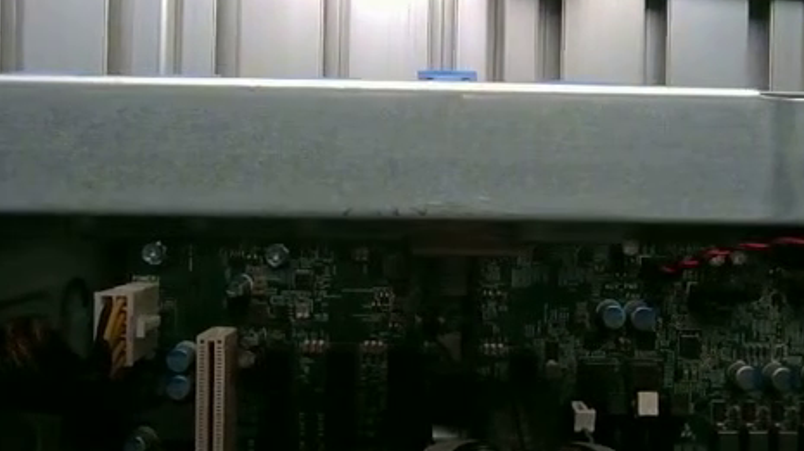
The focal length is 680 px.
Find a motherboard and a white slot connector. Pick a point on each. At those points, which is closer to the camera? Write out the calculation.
Motherboard: at (780, 356), depth ≈ 23.5 cm
White slot connector: at (127, 310), depth ≈ 20.8 cm
Depths: 20.8 < 23.5
Closer to the camera: white slot connector
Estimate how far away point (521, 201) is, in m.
0.083
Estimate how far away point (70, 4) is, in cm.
24.6
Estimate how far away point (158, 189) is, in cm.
8.1
